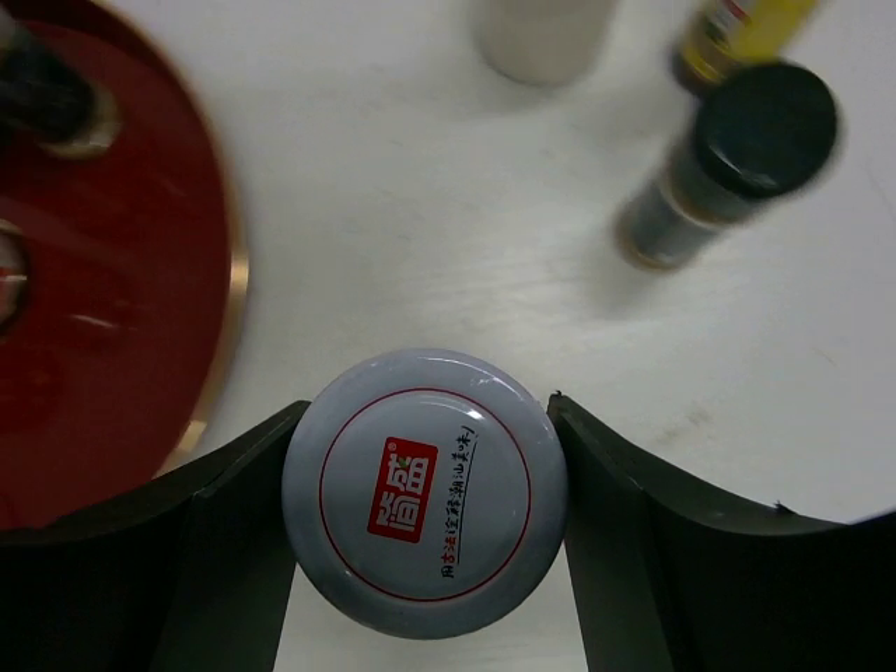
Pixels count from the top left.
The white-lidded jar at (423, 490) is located 4.9cm from the end effector's fingertips.
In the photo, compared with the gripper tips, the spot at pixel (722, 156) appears higher.
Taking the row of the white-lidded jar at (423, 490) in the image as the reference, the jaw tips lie above it.
